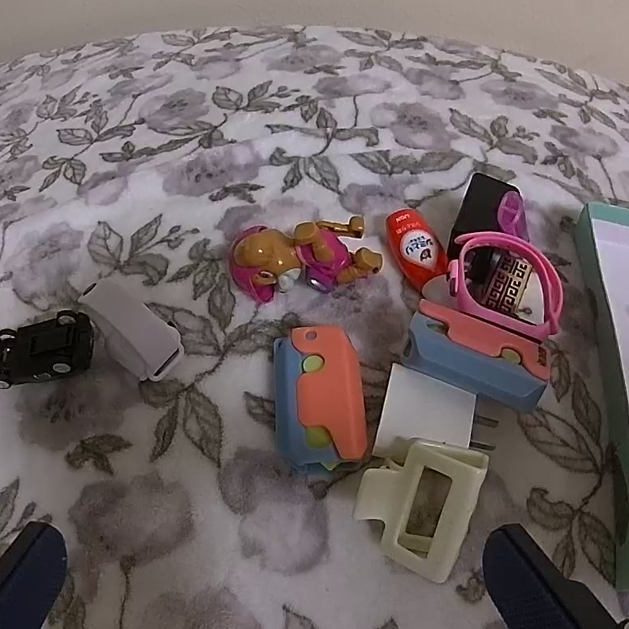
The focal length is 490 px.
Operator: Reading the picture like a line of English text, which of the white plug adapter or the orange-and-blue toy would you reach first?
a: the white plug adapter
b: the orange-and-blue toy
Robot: b
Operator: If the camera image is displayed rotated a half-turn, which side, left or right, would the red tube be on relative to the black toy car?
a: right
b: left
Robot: b
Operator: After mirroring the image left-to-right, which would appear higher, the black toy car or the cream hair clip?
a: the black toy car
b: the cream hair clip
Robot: a
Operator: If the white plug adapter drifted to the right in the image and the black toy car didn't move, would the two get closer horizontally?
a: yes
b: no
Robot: b
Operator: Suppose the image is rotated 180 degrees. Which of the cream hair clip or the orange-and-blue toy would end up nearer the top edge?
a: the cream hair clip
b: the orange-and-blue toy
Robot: a
